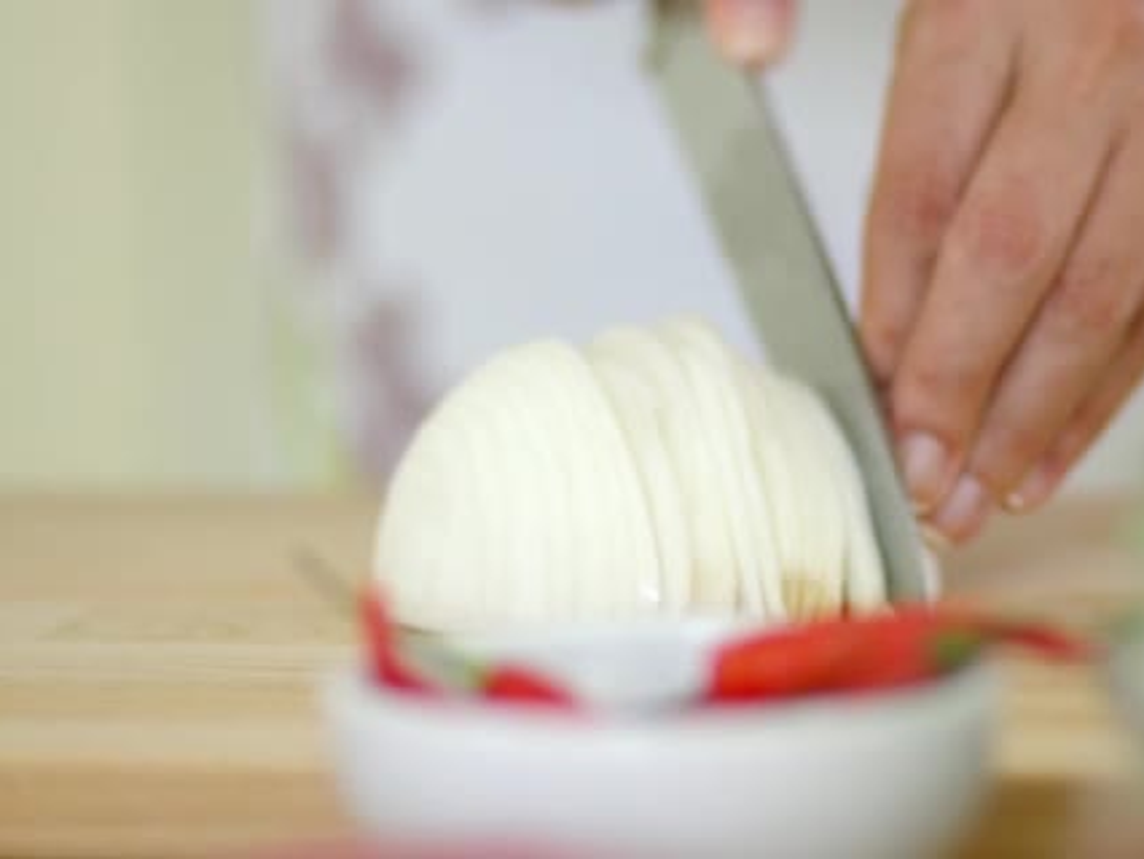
Prompt: Depth to the white onion at pixel column 624, row 492, please.
(A) 0.57 m
(B) 0.36 m
(C) 0.23 m
Response: A

Prompt: How far is the white onion at pixel column 624, row 492 from the red chili pepper at pixel column 871, row 653?
(A) 0.16 m
(B) 0.10 m
Response: A

Prompt: What's the end-to-end length of the white onion at pixel column 624, row 492?
(A) 0.09 m
(B) 0.19 m
(C) 0.02 m
(D) 0.04 m
Response: A

